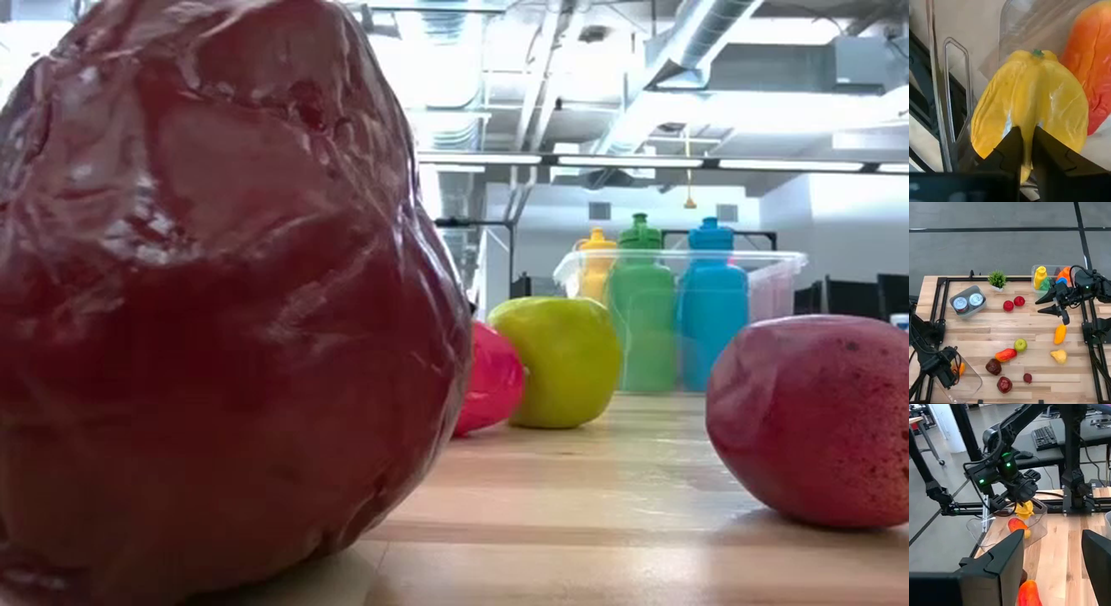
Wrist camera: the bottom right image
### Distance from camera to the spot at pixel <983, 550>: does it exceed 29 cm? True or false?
True

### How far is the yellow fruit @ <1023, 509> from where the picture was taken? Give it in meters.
Around 0.619 m

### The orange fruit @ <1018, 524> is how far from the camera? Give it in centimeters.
Around 65.6 cm

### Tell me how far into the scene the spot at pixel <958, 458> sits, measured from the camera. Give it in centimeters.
Around 421.7 cm

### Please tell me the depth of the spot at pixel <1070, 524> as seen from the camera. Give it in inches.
Around 26.1 in

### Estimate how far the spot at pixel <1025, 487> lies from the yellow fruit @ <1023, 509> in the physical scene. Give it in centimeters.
Around 11.2 cm

